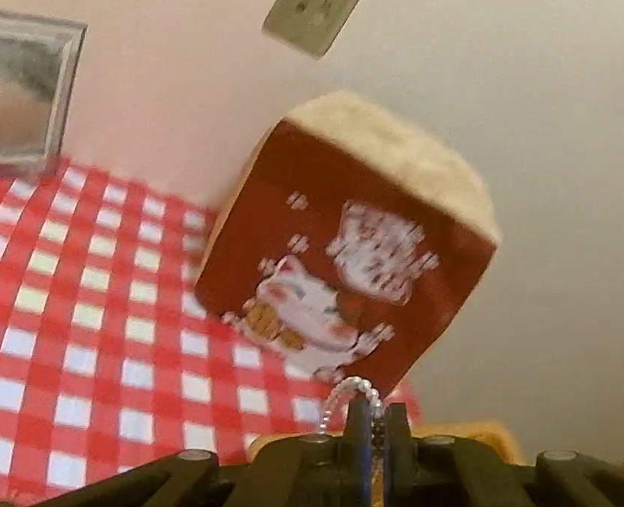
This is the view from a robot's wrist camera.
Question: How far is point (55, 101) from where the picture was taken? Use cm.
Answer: Approximately 54.6 centimeters

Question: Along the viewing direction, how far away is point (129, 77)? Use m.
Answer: Approximately 0.606 meters

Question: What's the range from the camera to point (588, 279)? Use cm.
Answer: Approximately 89.7 centimeters

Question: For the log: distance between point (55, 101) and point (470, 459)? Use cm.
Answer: Approximately 58.6 centimeters

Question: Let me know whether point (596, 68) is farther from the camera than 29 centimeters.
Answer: Yes

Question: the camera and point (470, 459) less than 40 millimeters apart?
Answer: No

